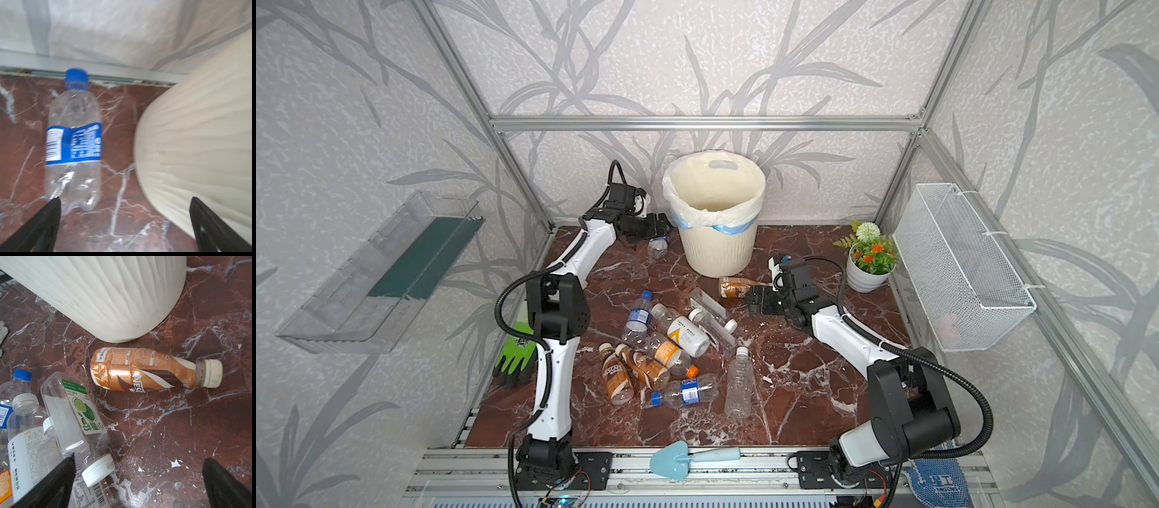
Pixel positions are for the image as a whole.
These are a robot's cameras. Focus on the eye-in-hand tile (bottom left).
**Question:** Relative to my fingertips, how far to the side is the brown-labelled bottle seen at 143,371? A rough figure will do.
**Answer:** Right by 10 millimeters.

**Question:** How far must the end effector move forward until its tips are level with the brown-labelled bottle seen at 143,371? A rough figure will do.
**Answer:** Around 96 millimeters.

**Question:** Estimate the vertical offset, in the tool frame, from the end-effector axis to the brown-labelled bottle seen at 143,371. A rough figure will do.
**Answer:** Up by 22 millimeters.

